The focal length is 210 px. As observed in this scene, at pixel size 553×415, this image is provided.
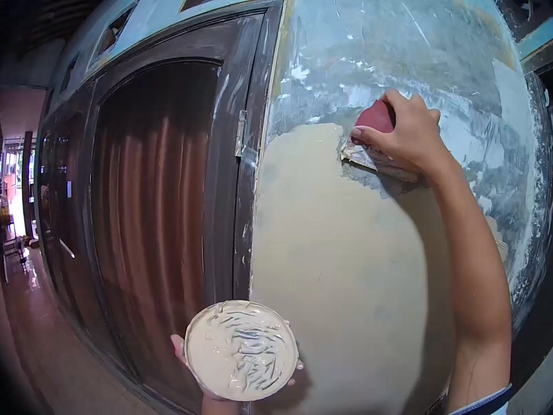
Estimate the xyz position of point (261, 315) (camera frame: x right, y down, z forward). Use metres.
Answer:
(-0.024, 0.161, 0.288)

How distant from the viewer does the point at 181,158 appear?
0.69m

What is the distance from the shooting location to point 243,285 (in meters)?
0.39

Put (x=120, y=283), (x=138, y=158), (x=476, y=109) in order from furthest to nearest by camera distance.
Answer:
(x=120, y=283) → (x=138, y=158) → (x=476, y=109)

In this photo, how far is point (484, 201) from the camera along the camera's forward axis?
23.6 cm

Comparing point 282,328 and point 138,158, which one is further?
point 138,158

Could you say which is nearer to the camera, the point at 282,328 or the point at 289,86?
the point at 282,328

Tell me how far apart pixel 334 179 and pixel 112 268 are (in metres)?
1.14

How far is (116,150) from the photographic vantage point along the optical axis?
2.414ft

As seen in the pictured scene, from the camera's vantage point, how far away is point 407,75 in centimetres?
25.3

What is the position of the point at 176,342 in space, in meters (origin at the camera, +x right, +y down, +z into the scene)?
(-0.132, 0.172, 0.211)

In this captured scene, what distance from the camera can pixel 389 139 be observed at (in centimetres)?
23.8

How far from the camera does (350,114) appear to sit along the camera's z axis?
0.960 feet

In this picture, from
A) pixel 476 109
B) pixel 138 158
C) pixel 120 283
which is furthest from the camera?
pixel 120 283

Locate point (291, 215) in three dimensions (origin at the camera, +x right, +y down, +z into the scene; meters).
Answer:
(0.025, 0.013, 0.340)

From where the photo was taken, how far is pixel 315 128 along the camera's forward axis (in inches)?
12.26

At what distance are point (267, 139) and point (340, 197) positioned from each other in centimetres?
14.8

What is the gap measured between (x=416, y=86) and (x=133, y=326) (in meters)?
1.56

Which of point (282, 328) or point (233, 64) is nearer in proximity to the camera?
point (282, 328)

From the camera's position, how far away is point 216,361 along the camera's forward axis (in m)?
0.21

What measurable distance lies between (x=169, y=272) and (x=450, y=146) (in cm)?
93.0

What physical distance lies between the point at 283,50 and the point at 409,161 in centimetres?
28.6

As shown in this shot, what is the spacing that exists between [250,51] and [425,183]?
15.49 inches
